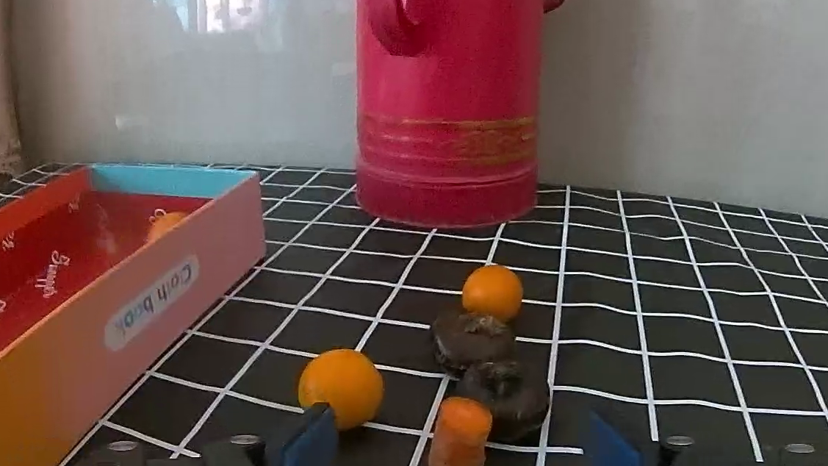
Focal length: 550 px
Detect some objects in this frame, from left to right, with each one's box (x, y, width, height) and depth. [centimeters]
orange fruit: [298, 349, 86, 82], 20.3 cm
dark brown mushroom: [431, 307, 83, 70], 24.2 cm
dark brown mushroom: [456, 360, 94, 83], 20.9 cm
orange fruit: [462, 265, 61, 58], 27.3 cm

